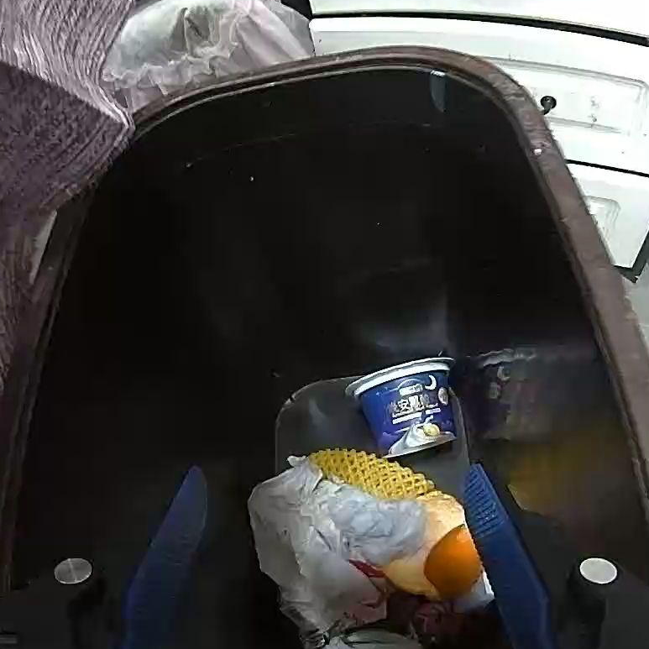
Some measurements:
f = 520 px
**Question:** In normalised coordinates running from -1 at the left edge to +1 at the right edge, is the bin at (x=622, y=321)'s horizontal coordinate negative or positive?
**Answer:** positive

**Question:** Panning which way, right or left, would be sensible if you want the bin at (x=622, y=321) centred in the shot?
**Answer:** right

